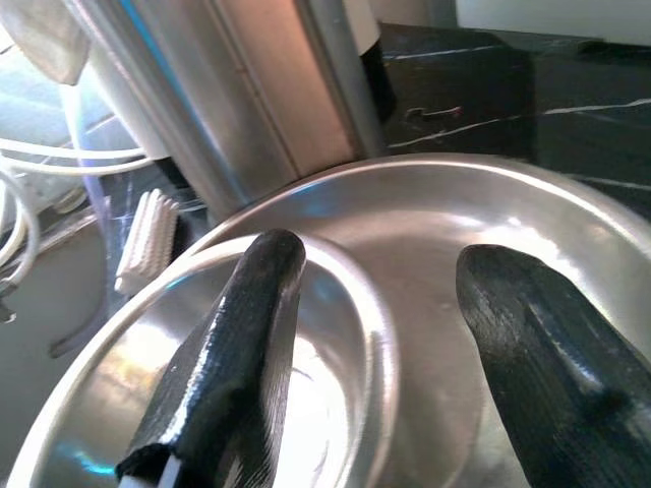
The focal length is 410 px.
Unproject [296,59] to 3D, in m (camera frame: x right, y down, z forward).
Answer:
(-0.014, -0.079, 0.179)

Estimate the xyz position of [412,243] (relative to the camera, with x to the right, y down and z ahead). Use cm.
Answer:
(3.6, 0.2, 17.6)

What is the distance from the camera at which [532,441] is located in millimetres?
64

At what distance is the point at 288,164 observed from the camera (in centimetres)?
21.1

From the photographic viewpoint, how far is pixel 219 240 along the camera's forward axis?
0.661 feet

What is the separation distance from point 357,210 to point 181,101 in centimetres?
9.5

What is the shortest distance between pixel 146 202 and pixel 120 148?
0.167 meters

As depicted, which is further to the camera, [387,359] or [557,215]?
[557,215]

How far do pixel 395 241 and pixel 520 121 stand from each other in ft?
0.433

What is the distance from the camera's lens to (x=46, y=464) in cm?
12.7

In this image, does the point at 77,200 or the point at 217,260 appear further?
the point at 77,200

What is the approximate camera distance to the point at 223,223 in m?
0.207

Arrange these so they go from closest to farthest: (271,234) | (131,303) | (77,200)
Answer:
(271,234) → (131,303) → (77,200)

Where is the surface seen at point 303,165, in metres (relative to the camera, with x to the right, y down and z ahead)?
(-0.013, -0.038, 0.212)

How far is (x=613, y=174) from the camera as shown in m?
0.190

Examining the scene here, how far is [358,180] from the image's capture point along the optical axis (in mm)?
189

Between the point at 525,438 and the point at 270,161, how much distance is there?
172 millimetres

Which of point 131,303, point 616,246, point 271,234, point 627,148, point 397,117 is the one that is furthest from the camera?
point 397,117

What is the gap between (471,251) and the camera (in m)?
0.092

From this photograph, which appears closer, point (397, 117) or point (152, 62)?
point (152, 62)

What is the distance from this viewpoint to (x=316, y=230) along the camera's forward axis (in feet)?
0.655

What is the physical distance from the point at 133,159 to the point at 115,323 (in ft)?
0.828
